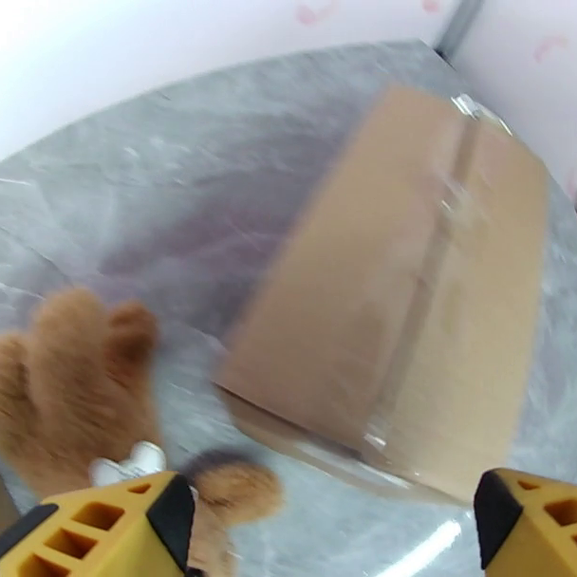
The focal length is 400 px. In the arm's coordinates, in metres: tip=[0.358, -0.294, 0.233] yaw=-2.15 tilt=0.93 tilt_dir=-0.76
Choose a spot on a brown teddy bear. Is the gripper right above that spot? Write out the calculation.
Brown teddy bear: at (58, 393)
Spot straight below the gripper: (272, 476)
Gap right in the image ≈ -0.126 m
Gap up in the image ≈ 0.029 m
Image right, in the arm's axes = (cos(yaw), sin(yaw)) = (cos(-2.15), sin(-2.15)) = (-0.547, -0.837)
Image up, in the arm's axes = (-sin(yaw), cos(yaw)) = (0.837, -0.547)
Move = gap right · image right + gap up · image up = -0.126 · (-0.547, -0.837) + 0.029 · (0.837, -0.547) = (0.093, 0.090) m
New position = tip + move = (0.358, -0.294) + (0.093, 0.090) = (0.451, -0.204) m
Length of the move = √(0.093² + 0.090²) = 0.129 m
Lined up (within 0.02 m)? 0.129 ≥ 0.02, so no
